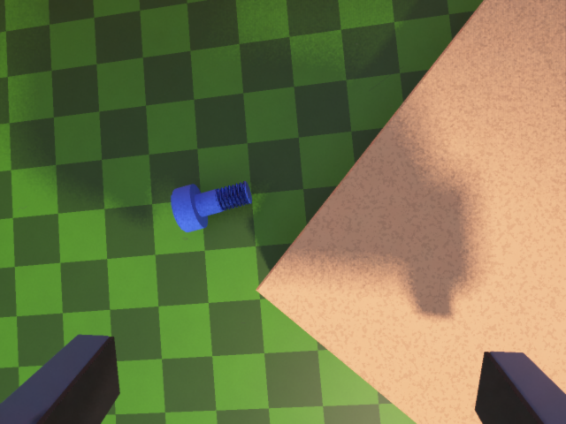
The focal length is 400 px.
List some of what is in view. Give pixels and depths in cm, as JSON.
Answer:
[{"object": "box", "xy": [448, 224], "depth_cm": 14.8}, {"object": "bolt", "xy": [206, 203], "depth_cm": 19.2}]

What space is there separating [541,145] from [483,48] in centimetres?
4.3

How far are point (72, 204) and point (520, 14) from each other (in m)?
0.228

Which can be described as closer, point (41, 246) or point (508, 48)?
point (508, 48)

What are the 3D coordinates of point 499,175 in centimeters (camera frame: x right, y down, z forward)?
(8.0, -1.4, 14.7)

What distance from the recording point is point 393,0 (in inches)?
8.06

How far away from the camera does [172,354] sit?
0.206 m

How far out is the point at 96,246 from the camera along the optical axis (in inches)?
8.46

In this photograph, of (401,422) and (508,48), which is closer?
(508,48)

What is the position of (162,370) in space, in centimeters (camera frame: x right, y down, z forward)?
(-6.3, 8.3, 20.7)

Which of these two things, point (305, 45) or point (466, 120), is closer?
point (466, 120)

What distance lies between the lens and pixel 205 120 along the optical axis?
0.696 feet

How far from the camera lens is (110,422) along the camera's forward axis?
0.208m

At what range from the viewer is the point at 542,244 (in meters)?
0.144

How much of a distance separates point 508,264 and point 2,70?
0.277 metres

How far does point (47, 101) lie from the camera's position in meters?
0.224

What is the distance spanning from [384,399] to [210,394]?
87mm

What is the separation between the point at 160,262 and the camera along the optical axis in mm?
210
